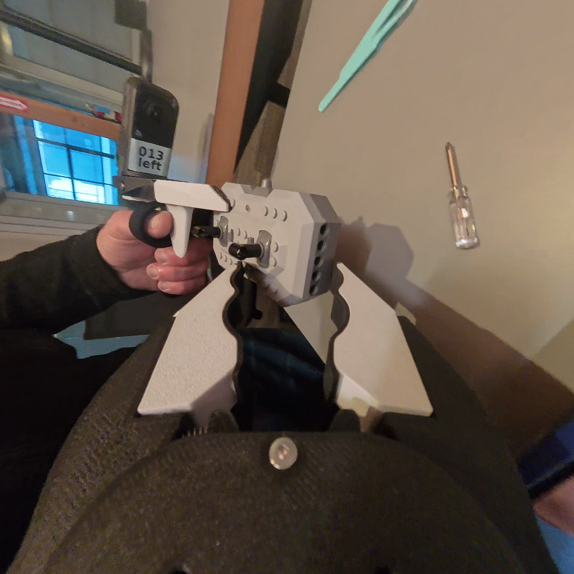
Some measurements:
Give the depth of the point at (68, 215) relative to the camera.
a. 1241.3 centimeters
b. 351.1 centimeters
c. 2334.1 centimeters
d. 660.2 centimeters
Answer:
b.
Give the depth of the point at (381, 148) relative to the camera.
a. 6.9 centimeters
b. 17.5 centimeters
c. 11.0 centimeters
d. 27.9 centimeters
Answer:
b.
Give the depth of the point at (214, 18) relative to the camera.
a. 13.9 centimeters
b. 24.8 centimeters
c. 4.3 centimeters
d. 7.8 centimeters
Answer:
b.
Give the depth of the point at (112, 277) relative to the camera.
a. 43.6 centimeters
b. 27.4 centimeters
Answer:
b.
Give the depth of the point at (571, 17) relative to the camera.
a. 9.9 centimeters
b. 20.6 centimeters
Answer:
a.
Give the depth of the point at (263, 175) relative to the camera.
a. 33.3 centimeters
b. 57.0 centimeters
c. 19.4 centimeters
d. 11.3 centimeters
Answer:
a.
